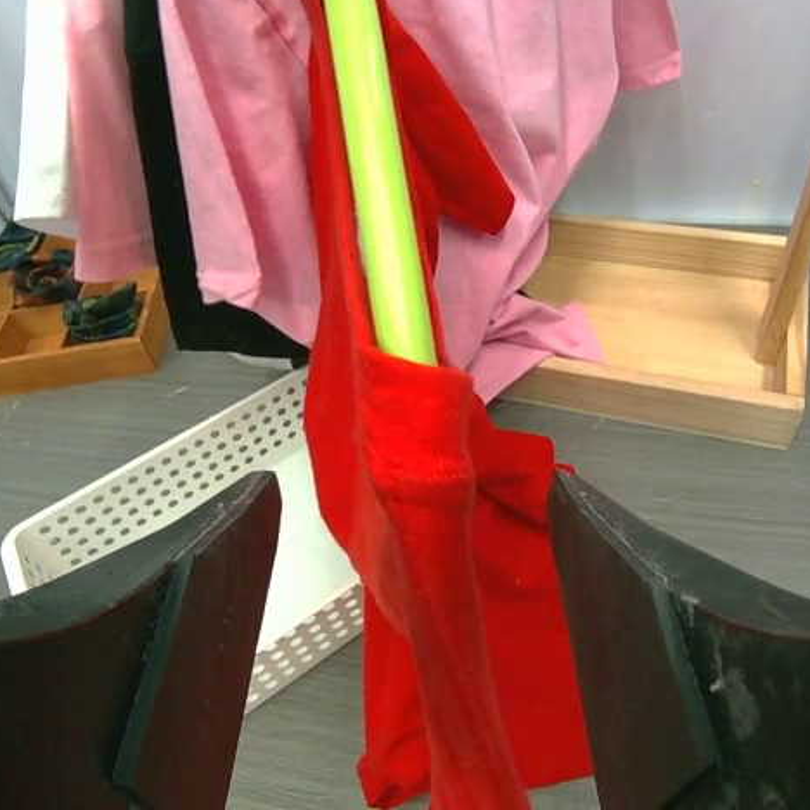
Question: State the lateral offset of the red cloth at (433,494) with respect to the gripper tips. No need to be exact.
Answer: 5 mm right

Question: What's the along-axis gap between the gripper tips and the pink cloth t-shirt at (537,56)? No need to be exact.
Answer: 408 mm

Question: What's the lateral misalignment of the pink cloth t-shirt at (537,56) relative to the jaws? No need to be exact.
Answer: 83 mm right

